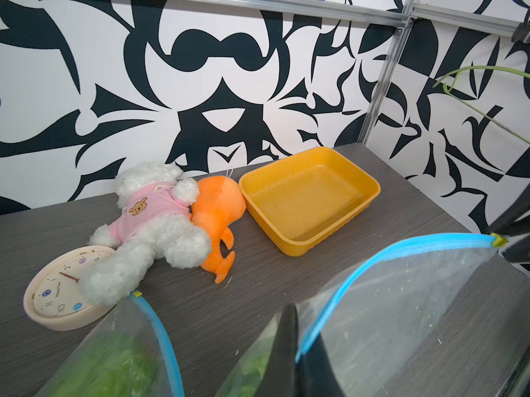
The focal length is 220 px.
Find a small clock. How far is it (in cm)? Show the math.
Location: (56, 305)
Endpoints: (67, 330), (69, 251)
Span in pixels = sqrt((69 - 67)^2 + (330 - 251)^2) = 79 px
Real span ≈ 12.1 cm
Depth = focal length * real span / span in pixels = 220 * 12.1 / 79 = 33.7 cm
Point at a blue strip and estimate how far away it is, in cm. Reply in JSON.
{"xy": [158, 327], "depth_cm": 30.0}
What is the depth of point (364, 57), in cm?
74.0
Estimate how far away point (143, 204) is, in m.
0.416
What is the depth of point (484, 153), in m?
0.637
